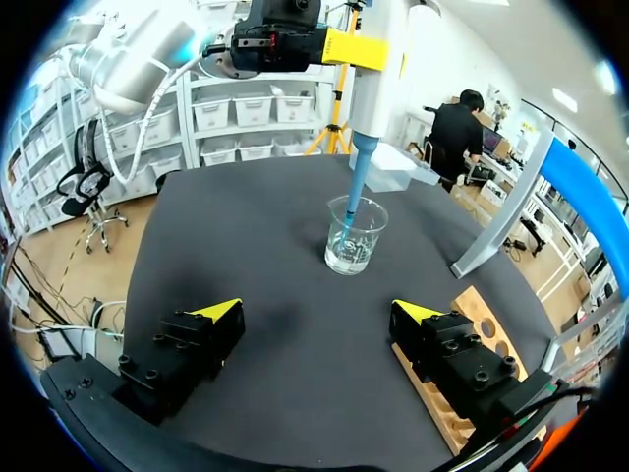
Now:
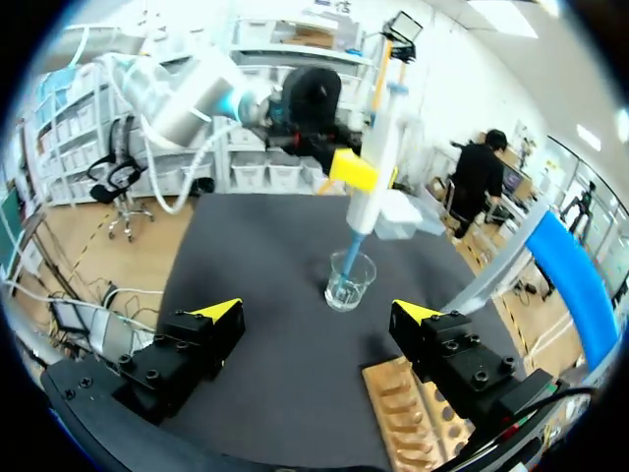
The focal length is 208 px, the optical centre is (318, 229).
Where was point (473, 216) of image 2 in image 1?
[455, 177]
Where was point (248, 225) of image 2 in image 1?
[222, 195]
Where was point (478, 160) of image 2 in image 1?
[455, 120]
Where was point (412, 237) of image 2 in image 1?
[406, 188]
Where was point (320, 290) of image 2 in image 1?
[319, 254]
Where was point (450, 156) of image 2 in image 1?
[424, 121]
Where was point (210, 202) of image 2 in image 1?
[178, 178]
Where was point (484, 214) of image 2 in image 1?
[463, 177]
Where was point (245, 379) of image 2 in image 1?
[245, 384]
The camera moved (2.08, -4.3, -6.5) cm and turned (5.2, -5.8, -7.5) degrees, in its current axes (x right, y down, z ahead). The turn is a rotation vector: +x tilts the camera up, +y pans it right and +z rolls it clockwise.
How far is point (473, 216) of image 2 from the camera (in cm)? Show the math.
Same point in image 1: (455, 177)
Lens distortion: too large to triangulate
Depth ~ 130.3 cm
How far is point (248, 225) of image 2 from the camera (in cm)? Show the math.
Same point in image 1: (222, 195)
Lens distortion: too large to triangulate
Depth ~ 44.4 cm
